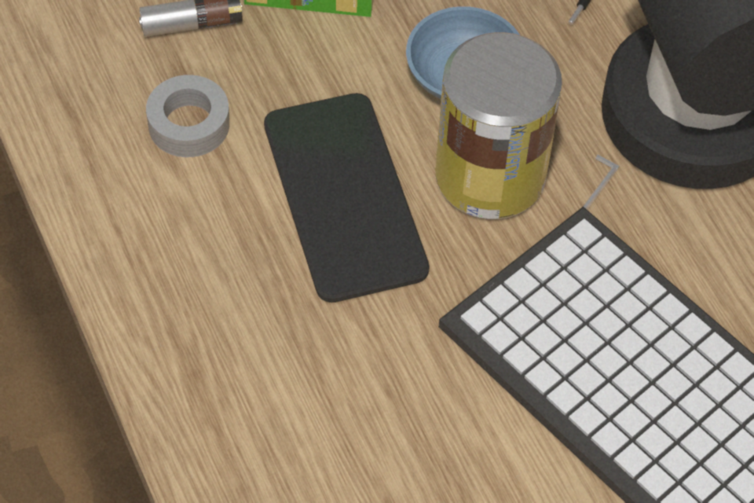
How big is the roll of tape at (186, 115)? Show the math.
True size ≈ 5.4 cm
Opposite edges: (147, 120), (229, 111)
Size in pixels = √((229 - 147)² + (120 - 111)²) = 82 px
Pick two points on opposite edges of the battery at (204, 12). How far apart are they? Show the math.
True size ≈ 7.1 cm
Opposite edges: (140, 22), (241, 7)
Size in pixels = √((241 - 140)² + (22 - 7)²) = 102 px
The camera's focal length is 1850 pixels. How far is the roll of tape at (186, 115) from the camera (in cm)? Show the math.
Depth = focal length · true size / size in pixels = 1850 · 5.4 / 82 = 121.8 cm
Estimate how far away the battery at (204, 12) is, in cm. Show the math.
Depth = focal length · true size / size in pixels = 1850 · 7.1 / 102 = 128.8 cm
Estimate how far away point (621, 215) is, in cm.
122.8
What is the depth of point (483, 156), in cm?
116.3
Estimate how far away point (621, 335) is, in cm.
115.8
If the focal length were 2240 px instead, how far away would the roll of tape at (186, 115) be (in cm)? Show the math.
Depth = focal length · true size / size in pixels = 2240 · 5.4 / 82 = 147.5 cm
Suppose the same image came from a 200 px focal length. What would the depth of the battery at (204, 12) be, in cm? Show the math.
Depth = focal length · true size / size in pixels = 200 · 7.1 / 102 = 13.9 cm
